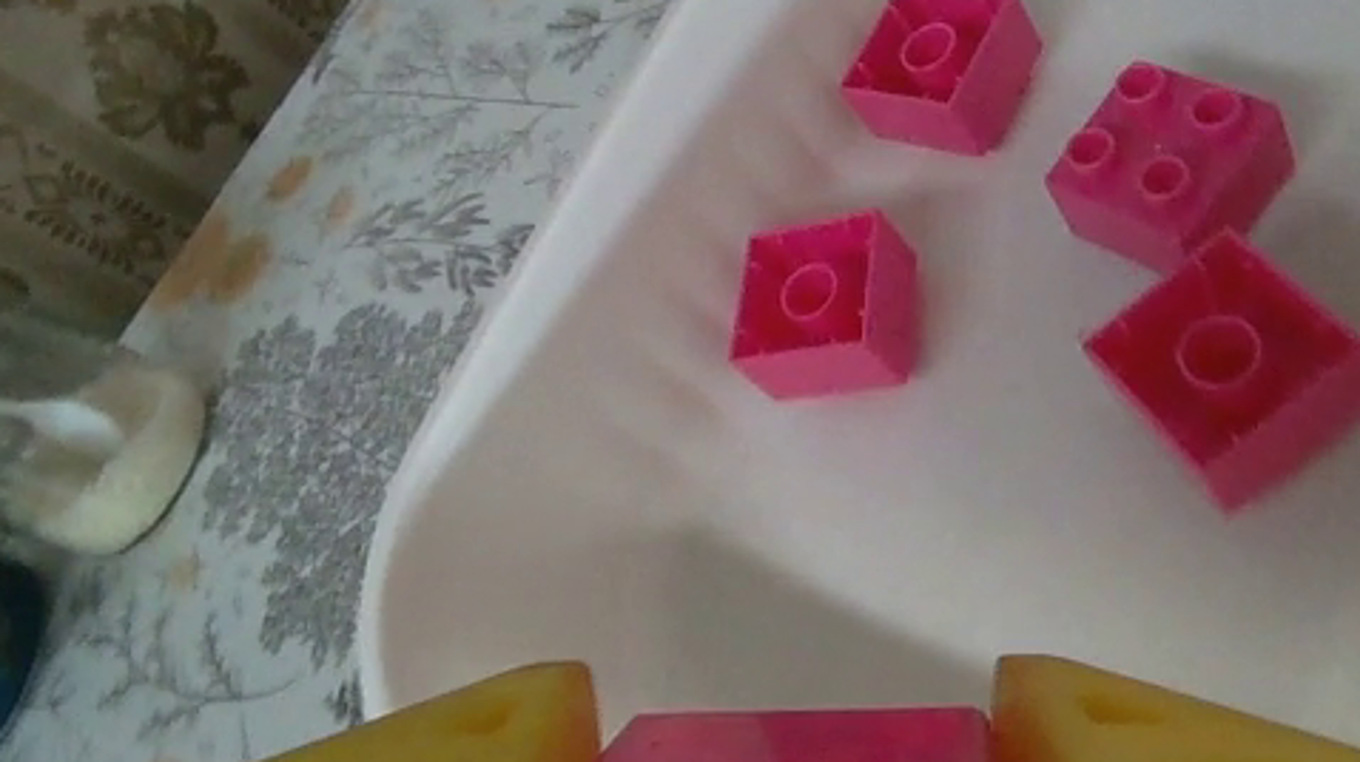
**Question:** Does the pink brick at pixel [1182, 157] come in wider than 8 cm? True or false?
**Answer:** False.

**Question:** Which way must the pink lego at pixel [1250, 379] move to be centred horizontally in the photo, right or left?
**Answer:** left

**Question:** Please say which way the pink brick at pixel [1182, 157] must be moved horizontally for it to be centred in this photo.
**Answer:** left

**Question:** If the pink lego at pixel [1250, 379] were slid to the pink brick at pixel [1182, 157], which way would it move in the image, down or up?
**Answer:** up

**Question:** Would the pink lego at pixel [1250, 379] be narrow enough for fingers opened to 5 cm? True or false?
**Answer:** True.

